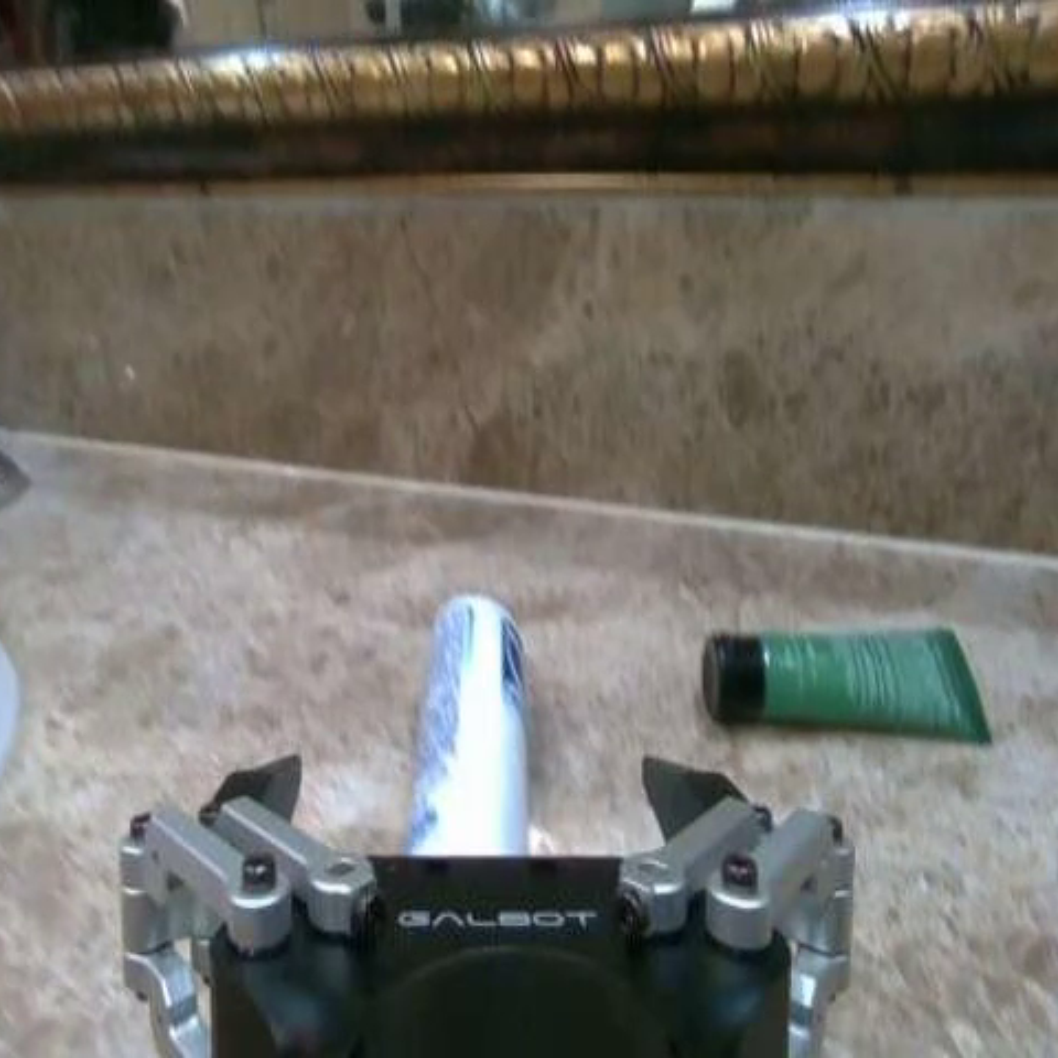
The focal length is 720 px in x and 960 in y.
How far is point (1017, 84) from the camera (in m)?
0.270
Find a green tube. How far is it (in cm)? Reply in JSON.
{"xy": [849, 677], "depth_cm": 26.5}
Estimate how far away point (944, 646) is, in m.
0.275
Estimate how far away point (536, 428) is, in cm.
39.2
